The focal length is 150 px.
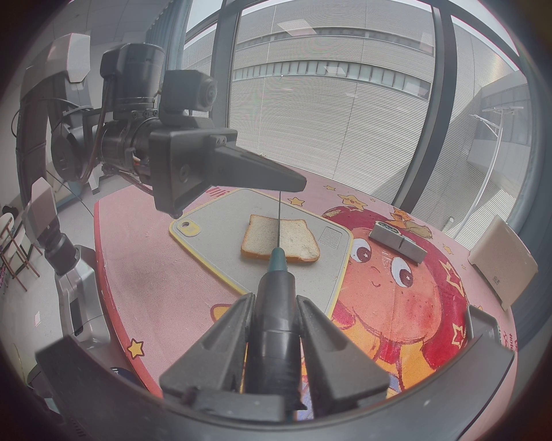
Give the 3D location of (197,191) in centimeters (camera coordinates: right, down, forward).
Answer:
(-6.0, -2.2, 10.5)

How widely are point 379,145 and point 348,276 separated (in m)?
0.806

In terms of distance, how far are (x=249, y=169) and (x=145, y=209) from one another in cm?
27.3

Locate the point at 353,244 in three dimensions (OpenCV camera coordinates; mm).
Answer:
(131, 40, 233)

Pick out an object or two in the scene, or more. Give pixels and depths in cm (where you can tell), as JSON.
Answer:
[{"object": "bread", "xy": [296, 240], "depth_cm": 20.3}, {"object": "knife", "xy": [275, 293]}]

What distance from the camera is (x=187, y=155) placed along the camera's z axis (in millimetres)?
78

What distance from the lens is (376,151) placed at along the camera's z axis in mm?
670

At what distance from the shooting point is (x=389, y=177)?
2.244 ft

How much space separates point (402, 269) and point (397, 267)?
13mm

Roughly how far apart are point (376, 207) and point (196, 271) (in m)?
0.439

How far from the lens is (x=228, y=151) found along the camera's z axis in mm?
101

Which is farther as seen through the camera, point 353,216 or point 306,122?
point 306,122

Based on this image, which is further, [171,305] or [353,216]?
[353,216]

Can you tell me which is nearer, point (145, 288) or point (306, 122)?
point (145, 288)

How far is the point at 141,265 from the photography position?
0.147 metres

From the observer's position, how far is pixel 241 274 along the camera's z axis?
6.41 inches

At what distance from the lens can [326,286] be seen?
162 mm

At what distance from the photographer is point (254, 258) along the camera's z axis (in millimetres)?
183
